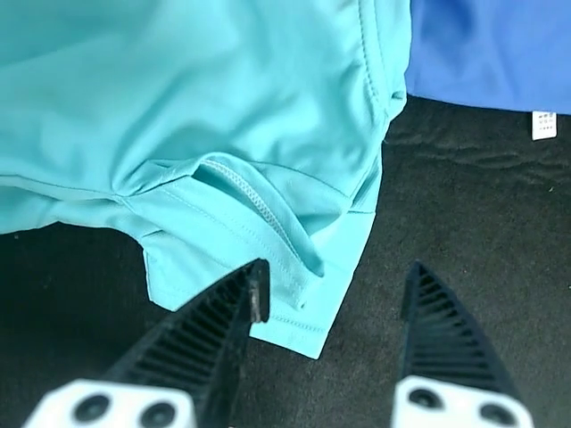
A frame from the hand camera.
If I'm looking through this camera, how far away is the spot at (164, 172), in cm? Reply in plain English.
From the viewpoint of this photo, the spot at (164, 172) is 20.7 cm away.
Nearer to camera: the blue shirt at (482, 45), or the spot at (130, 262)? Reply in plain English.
Of the spot at (130, 262) and the blue shirt at (482, 45), the one nearer the lens is the blue shirt at (482, 45).
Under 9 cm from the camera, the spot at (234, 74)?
Nope
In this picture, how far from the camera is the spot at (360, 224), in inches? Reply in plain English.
In this image, the depth of the spot at (360, 224) is roughly 9.6 in.
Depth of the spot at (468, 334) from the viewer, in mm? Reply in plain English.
The spot at (468, 334) is at a depth of 96 mm.
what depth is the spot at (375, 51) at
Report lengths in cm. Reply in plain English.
The spot at (375, 51) appears at a camera distance of 20.4 cm.
